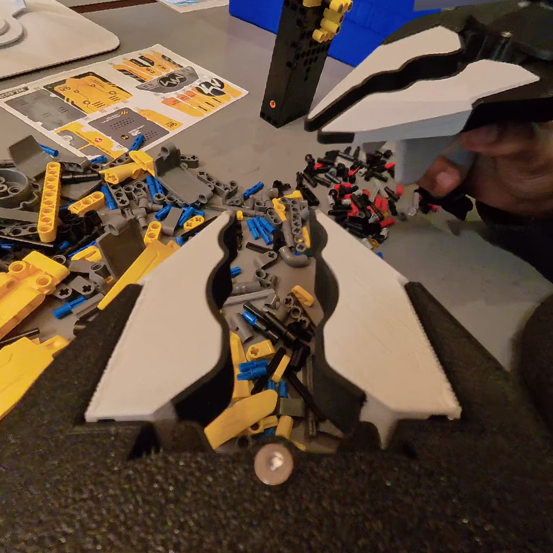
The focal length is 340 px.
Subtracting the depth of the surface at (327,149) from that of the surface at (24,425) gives -26.0 cm.
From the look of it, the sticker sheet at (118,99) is 29.5 cm from the camera.
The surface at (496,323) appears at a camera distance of 24.6 cm.
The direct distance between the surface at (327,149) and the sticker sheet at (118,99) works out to 20.0 cm.
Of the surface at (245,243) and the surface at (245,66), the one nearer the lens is the surface at (245,243).
